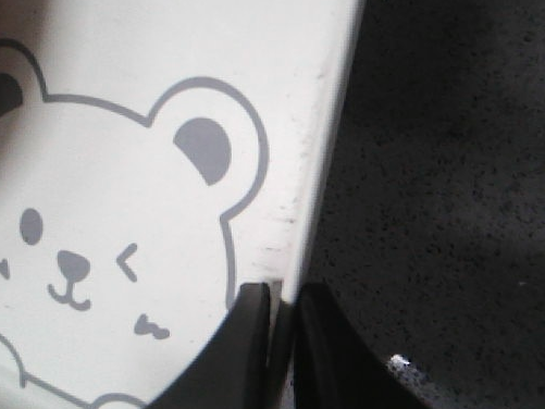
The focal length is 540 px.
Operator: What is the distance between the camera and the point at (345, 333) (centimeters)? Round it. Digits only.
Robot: 9
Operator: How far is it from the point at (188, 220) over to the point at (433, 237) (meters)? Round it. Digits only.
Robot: 0.12
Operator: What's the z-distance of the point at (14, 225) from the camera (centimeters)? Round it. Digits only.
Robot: 16
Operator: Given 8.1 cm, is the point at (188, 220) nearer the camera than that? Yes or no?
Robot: no
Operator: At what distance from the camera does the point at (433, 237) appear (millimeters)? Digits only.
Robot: 214
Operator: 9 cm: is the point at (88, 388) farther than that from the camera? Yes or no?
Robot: yes
